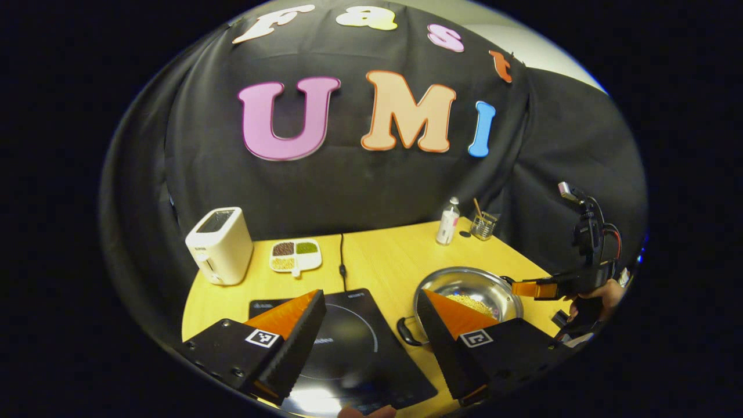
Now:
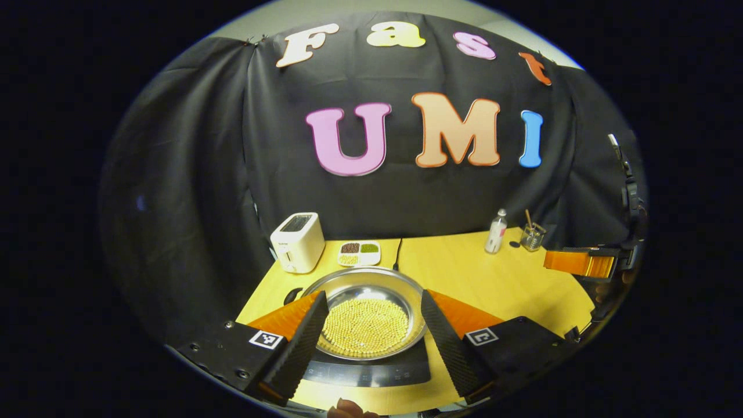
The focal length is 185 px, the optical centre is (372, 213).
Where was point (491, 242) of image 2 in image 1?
[444, 233]
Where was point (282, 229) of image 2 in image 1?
[199, 229]
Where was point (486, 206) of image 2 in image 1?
[432, 195]
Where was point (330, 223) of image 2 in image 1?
[257, 220]
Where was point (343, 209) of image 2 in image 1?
[271, 202]
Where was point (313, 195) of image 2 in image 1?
[236, 186]
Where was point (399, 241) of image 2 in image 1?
[340, 238]
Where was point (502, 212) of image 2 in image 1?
[454, 201]
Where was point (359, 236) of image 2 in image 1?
[290, 234]
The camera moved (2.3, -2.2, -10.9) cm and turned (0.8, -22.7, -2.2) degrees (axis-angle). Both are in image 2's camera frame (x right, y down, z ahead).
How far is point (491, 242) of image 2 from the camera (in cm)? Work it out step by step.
Match in image 1: (444, 233)
Lens distortion: too large to triangulate
Depth ≈ 56.3 cm
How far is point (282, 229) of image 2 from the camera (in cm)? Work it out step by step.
Match in image 1: (199, 229)
Lens distortion: too large to triangulate
Depth ≈ 56.9 cm
